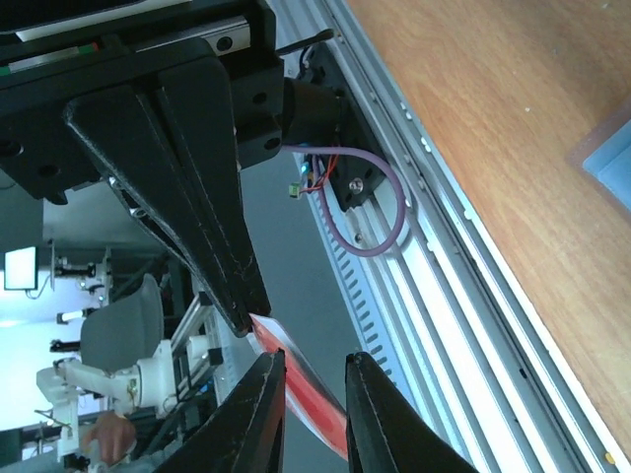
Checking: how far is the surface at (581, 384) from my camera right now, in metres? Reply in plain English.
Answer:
The surface at (581, 384) has a depth from the camera of 0.213 meters.
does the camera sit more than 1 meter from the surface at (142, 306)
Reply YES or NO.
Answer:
YES.
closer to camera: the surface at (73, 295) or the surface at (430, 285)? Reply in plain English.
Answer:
In the comparison between the surface at (73, 295) and the surface at (430, 285), the closer to the camera is the surface at (430, 285).
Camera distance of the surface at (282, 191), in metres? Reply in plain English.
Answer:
The picture puts the surface at (282, 191) at a depth of 0.517 meters.
